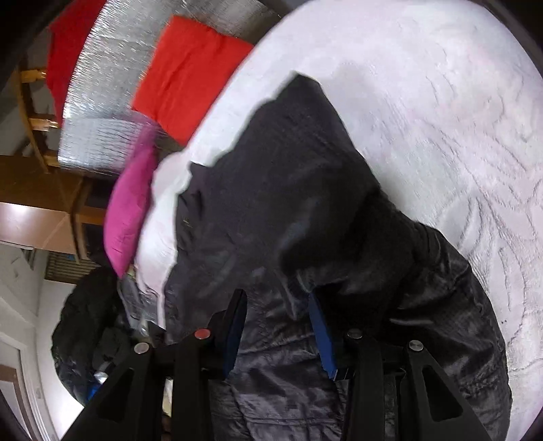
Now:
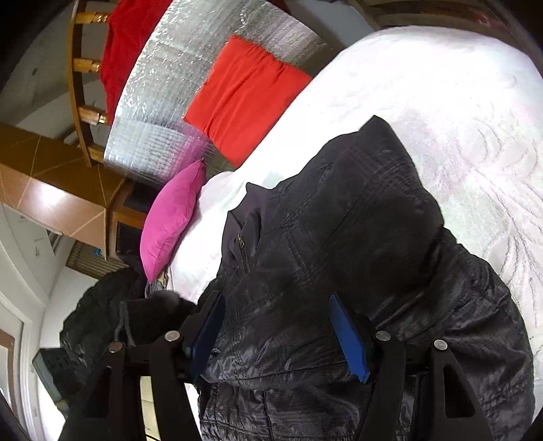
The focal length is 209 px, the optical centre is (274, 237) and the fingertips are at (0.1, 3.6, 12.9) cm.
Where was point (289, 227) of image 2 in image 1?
[223, 204]
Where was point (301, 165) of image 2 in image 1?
[233, 139]
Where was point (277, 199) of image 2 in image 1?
[214, 176]
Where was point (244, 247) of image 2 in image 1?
[192, 228]
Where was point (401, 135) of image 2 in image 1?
[333, 92]
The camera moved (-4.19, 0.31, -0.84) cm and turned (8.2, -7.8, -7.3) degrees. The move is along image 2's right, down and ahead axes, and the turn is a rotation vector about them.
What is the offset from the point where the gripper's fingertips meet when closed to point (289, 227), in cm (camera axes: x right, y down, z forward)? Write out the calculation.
Match in image 1: (223, 204)
Lens distortion: small
Without the rotation = (223, 204) rotated by (-8.2, 7.8, 7.3) degrees = (255, 230)
Shift in x = 255 - 289 = -34 px
Pixels from centre = 255 - 274 = -19 px
Depth = (focal length · move right - pixels from centre · move ahead) / shift = (209 · (-4.19) - (-19) · (-0.84)) / (-34) = (-875.71 - 15.96) / (-34) = -891.67 / (-34) = 26.2 cm
Right of the camera = (x - centre x) · depth / focal length = (289 - 274) · 26.2 / 209 = 1.9 cm
Down from the camera = (y - centre y) · depth / focal length = (227 - 237) · 26.2 / 209 = -1.3 cm
Offset = (right, down, depth) - fingertips = (1.9, -1.3, 26.2) - (0.1, 3.6, 12.9) = (1.8, -4.9, 13.3) cm
If I closed now, would that point be between the fingertips? no
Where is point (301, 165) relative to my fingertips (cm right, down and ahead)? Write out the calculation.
Match in image 1: (233, 139)
Lens distortion: too large to triangulate
Estimated depth ≈ 33.3 cm
Right of the camera ≈ 4.4 cm
Down from the camera ≈ -12.1 cm
Offset = (right, down, depth) - fingertips = (4.4, -12.1, 33.3) - (0.1, 3.6, 12.9) = (4.3, -15.7, 20.4) cm
If I closed now, would that point be between the fingertips? no
